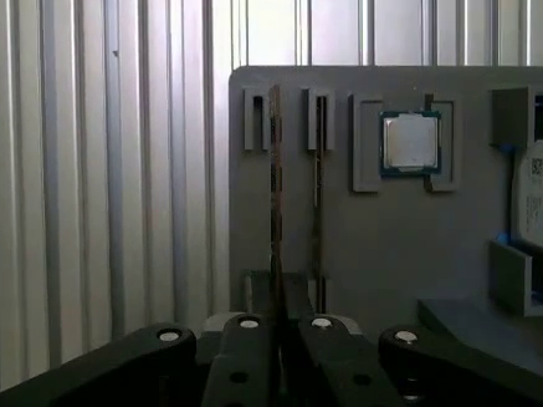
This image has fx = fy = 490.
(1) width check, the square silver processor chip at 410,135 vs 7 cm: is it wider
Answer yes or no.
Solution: No.
